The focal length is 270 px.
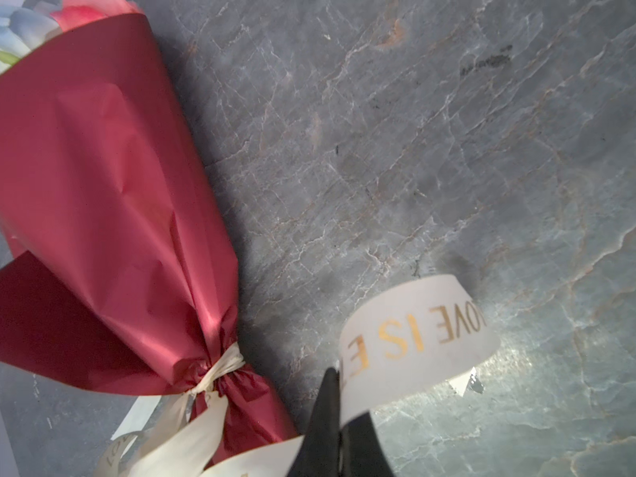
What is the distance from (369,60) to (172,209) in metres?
0.164

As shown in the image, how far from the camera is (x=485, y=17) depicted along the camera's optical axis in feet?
0.476

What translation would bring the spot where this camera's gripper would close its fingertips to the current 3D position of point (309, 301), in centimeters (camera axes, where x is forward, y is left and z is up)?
(12.2, 1.2, 0.1)

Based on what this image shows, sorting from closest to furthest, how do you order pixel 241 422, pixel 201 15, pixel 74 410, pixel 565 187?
pixel 565 187 → pixel 241 422 → pixel 201 15 → pixel 74 410

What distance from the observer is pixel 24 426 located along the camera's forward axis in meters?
0.477

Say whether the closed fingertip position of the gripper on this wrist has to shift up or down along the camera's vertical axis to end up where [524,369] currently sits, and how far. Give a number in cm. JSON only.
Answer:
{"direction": "down", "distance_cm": 2.8}

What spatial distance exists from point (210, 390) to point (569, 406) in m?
0.234

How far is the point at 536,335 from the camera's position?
15.2 centimetres

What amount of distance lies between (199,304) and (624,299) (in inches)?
10.15

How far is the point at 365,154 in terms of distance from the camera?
18.5 centimetres

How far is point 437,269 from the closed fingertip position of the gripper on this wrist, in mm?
110

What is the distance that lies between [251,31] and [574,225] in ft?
0.848

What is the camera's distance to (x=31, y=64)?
165mm

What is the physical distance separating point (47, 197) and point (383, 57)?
0.222 metres

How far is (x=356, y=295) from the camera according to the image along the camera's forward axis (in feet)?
0.655

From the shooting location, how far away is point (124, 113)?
182mm

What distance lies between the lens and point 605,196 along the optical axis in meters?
0.131

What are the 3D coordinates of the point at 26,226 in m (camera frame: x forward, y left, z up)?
(0.171, 0.170, 0.007)

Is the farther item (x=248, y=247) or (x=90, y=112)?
(x=248, y=247)

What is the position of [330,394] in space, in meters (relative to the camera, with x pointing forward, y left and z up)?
(0.078, -0.004, -0.042)

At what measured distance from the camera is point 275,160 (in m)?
0.218

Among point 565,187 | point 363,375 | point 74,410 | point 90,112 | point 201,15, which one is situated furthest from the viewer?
point 74,410

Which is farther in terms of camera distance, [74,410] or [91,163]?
[74,410]

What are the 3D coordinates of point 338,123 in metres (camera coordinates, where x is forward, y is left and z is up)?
(0.191, -0.015, 0.079)

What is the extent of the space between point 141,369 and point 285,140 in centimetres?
18.9

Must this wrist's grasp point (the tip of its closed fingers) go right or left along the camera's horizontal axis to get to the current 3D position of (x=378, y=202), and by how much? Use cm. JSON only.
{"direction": "right", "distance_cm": 3.6}
